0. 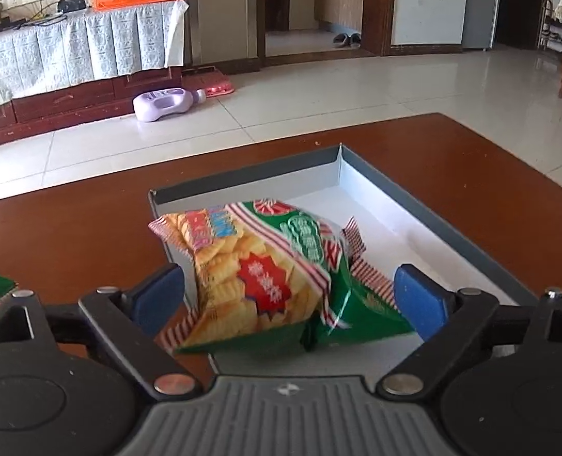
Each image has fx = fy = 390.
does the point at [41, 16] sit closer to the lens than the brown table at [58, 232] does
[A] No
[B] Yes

[A]

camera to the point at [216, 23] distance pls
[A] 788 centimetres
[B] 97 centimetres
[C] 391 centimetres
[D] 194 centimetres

[D]

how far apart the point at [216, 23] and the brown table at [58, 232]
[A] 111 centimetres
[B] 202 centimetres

[B]

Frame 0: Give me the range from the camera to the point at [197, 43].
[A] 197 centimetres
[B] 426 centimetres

[A]

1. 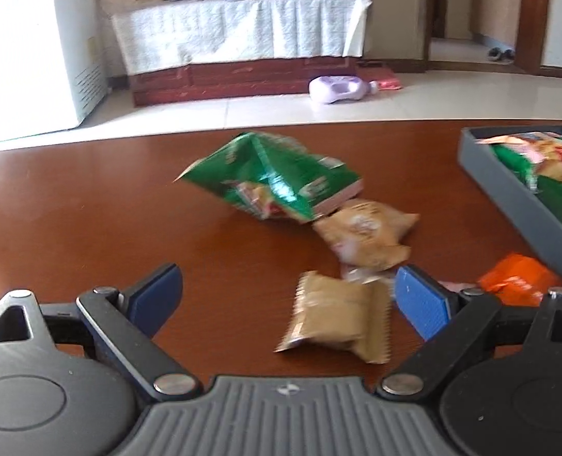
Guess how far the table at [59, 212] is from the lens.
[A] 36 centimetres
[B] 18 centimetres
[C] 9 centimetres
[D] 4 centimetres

[A]

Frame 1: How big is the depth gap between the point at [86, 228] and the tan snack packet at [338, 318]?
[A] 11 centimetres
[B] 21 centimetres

[A]

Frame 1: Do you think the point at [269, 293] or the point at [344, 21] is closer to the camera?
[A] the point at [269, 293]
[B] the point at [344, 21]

[A]

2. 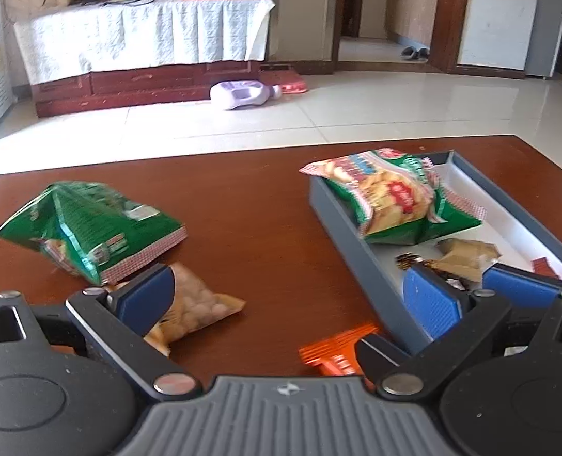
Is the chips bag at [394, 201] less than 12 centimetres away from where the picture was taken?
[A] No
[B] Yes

[A]

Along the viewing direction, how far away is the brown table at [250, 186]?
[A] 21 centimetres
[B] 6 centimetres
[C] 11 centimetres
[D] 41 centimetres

[D]

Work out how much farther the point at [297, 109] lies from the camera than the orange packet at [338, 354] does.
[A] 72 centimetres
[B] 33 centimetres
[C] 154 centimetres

[C]

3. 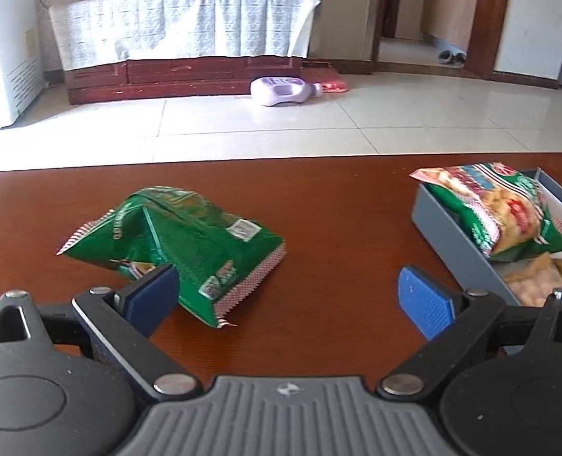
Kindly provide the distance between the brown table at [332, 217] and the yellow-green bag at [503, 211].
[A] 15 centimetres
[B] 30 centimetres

[A]

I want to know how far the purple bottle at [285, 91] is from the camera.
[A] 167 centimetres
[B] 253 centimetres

[A]

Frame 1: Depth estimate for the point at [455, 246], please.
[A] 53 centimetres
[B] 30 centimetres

[B]

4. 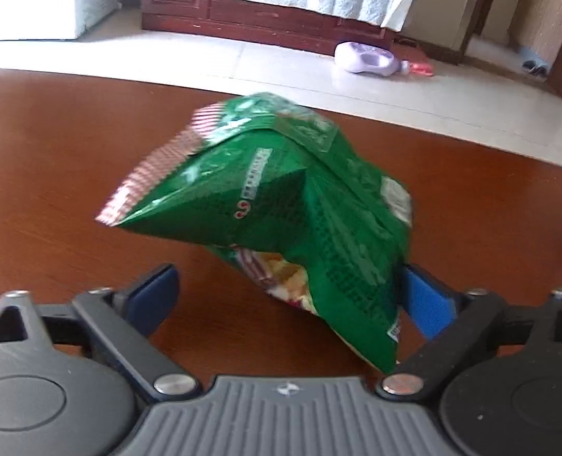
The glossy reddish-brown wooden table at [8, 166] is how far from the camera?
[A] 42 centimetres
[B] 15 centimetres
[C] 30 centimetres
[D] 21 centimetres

[D]

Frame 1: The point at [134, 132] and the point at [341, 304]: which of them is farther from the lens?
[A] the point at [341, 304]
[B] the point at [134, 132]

[B]

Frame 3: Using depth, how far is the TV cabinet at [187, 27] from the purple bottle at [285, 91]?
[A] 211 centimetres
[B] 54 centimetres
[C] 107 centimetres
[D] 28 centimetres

[B]

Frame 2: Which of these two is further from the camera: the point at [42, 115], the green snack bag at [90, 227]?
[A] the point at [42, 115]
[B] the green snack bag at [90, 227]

[A]

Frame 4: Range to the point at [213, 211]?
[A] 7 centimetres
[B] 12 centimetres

[B]

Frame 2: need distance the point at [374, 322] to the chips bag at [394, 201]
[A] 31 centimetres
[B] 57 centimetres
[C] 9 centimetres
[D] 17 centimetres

[C]

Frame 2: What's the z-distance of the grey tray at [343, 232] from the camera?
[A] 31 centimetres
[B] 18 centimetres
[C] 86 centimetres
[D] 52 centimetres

[A]

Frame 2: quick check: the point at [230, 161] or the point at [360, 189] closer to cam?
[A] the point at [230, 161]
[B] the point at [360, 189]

[B]

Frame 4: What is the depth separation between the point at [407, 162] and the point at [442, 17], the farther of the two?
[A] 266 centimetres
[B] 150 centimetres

[B]

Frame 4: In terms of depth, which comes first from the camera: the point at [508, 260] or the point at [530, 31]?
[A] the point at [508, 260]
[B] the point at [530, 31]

[A]

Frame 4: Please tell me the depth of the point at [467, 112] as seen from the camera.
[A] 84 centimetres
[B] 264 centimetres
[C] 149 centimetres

[C]

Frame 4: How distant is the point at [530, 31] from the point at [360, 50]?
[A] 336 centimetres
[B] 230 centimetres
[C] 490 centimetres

[B]

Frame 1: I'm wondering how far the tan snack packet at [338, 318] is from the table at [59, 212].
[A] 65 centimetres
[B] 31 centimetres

[B]

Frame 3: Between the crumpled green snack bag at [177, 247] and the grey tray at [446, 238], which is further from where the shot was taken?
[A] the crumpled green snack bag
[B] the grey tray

[B]

